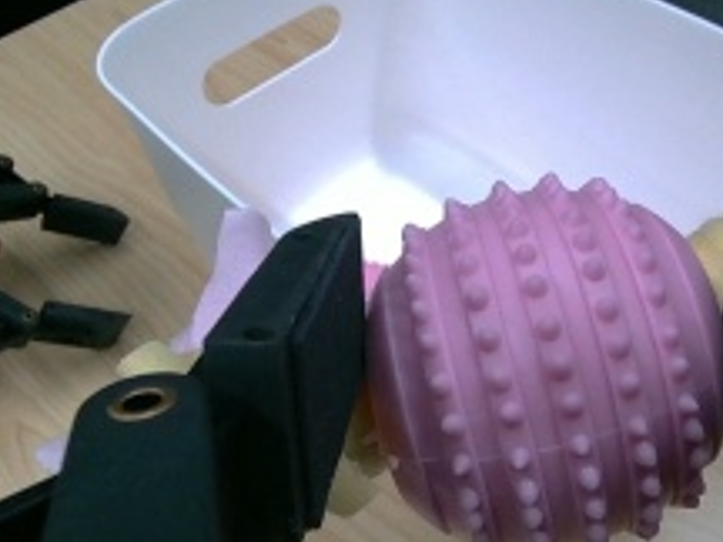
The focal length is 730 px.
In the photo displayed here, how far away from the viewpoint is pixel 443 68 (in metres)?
0.411

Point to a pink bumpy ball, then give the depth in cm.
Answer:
(550, 363), 8.8 cm

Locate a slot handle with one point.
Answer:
[272, 55]

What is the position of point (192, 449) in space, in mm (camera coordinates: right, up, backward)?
(-14, -15, -64)

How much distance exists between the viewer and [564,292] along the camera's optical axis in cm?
9.2

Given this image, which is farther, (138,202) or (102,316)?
(138,202)

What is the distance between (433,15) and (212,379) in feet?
1.152

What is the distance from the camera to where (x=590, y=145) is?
359mm

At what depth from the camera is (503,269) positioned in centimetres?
9.5

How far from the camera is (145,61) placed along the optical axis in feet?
1.073

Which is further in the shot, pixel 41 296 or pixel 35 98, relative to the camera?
pixel 35 98

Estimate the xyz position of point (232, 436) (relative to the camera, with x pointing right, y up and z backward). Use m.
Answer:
(-0.012, -0.017, -0.077)

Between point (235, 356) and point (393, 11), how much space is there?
35.6cm

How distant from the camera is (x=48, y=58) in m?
0.572

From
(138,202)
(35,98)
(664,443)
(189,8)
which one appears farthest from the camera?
(35,98)

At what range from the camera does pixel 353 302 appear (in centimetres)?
9.9

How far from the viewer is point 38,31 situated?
0.597 meters

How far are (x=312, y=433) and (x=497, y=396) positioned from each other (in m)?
0.024

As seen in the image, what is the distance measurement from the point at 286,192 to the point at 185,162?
17.0 cm
